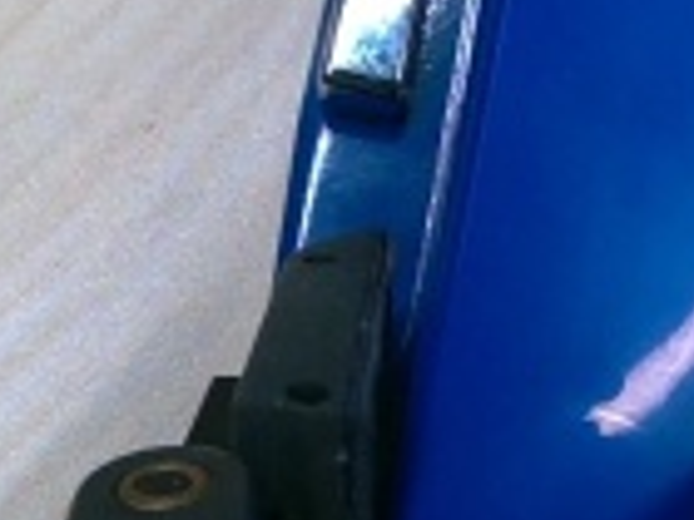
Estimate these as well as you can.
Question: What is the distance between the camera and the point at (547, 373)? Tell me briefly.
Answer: The range from the camera to the point at (547, 373) is 8.5 centimetres.

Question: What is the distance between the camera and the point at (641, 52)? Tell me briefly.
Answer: The range from the camera to the point at (641, 52) is 8.7 centimetres.

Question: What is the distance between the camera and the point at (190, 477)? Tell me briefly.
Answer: The range from the camera to the point at (190, 477) is 7.5 centimetres.

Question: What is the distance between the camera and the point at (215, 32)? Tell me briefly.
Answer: The range from the camera to the point at (215, 32) is 13.9 centimetres.

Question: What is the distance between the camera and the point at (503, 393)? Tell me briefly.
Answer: The range from the camera to the point at (503, 393) is 8.5 centimetres.

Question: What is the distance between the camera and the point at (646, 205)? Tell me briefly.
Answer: The range from the camera to the point at (646, 205) is 8.6 centimetres.

